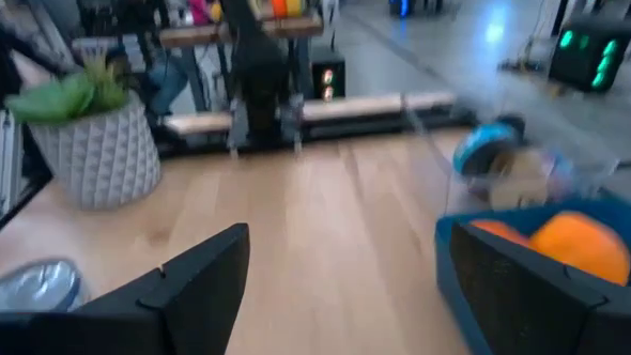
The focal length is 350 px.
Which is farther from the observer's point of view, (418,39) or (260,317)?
(418,39)

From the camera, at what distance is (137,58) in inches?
70.79

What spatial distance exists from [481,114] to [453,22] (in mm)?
5232

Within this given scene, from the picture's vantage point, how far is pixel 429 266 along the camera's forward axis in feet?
1.159

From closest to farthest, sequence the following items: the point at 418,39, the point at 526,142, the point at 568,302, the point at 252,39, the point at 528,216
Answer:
1. the point at 568,302
2. the point at 528,216
3. the point at 526,142
4. the point at 252,39
5. the point at 418,39

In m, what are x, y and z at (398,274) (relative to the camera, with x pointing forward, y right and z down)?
(0.349, 0.084, 0.098)

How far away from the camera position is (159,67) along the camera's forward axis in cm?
199.1

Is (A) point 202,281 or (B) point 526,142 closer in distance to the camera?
(A) point 202,281

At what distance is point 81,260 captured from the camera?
40.0 centimetres

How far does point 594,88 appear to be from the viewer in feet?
9.091

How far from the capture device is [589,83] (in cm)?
275.6

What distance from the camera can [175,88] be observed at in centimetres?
211.6

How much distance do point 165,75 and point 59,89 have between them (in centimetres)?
177.6

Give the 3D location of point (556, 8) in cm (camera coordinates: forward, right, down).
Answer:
(346.7, 245.3, -172.2)

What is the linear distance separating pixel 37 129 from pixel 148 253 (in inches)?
8.03

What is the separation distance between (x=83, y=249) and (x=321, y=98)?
86.36 inches

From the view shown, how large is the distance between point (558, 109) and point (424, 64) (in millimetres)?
1472

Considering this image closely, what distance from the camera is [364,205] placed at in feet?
1.468

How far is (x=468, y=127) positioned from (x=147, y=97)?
6.660 ft

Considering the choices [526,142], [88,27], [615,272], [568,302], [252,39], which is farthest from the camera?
[88,27]

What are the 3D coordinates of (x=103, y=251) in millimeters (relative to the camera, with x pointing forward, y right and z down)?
(409, -249, 87)

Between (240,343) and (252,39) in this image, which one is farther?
(252,39)

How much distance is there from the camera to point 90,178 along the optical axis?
451mm
